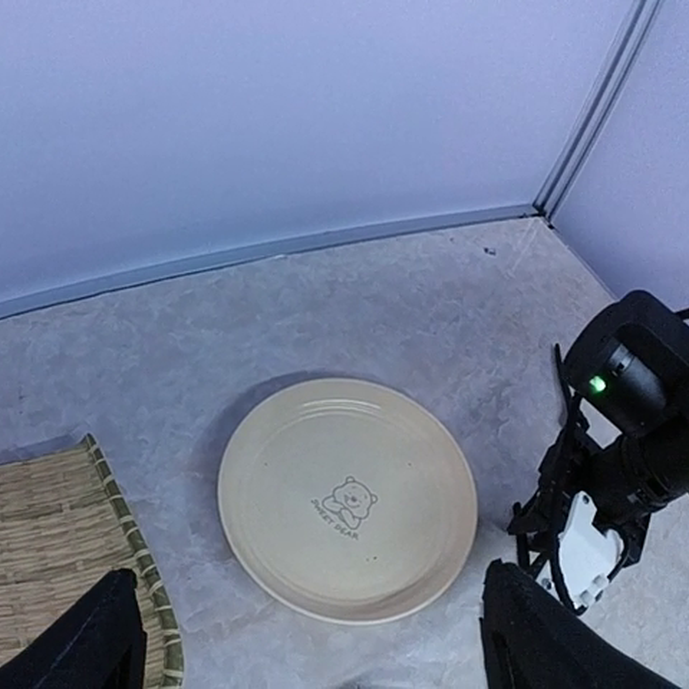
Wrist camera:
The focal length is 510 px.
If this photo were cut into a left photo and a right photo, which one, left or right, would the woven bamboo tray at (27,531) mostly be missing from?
right
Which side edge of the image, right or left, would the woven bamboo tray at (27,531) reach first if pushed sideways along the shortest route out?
left
